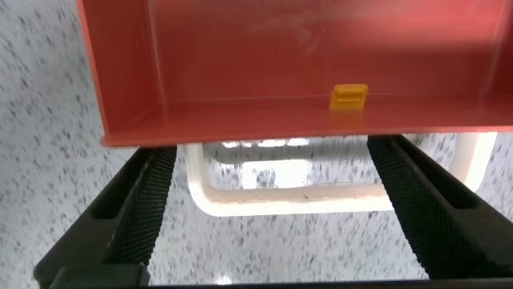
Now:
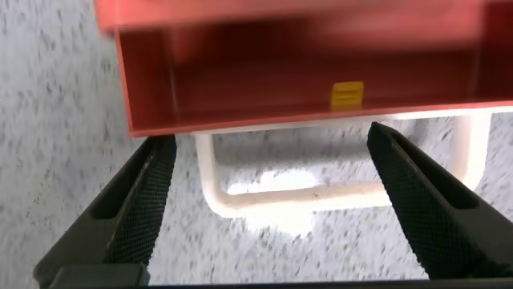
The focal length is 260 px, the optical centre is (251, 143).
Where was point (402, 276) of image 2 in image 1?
hidden
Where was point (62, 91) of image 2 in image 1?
out of view
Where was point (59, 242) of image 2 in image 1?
on the gripper
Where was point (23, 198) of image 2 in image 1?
out of view
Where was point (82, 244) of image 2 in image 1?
on the gripper
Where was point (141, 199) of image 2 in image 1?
on the gripper
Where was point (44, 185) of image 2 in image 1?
out of view
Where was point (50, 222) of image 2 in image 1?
out of view
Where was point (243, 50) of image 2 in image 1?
out of view
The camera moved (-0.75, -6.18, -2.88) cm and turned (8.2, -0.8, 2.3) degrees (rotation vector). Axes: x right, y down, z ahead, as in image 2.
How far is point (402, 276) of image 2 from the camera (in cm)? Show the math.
Same point in image 1: hidden, so can't triangulate
Estimated depth ≈ 20.0 cm
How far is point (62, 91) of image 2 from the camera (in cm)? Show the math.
Same point in image 1: out of view, so can't triangulate
Estimated depth ≈ 16.7 cm
